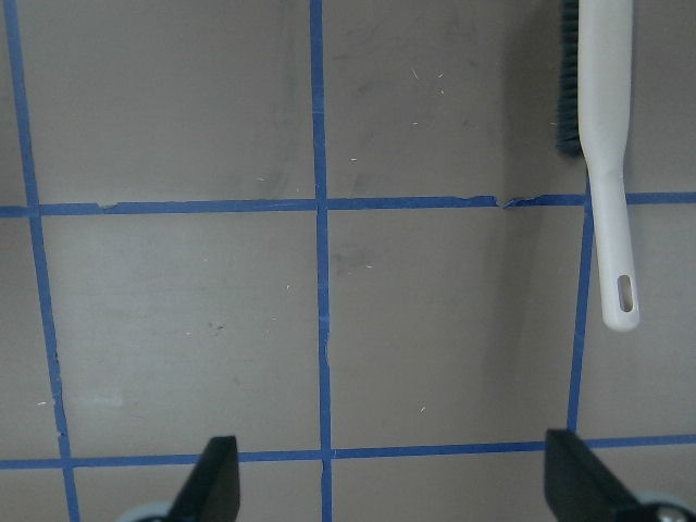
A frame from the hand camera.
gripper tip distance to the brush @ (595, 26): 346 mm
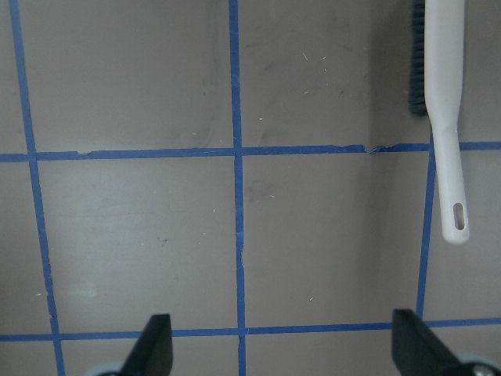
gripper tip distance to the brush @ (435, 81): 320 mm
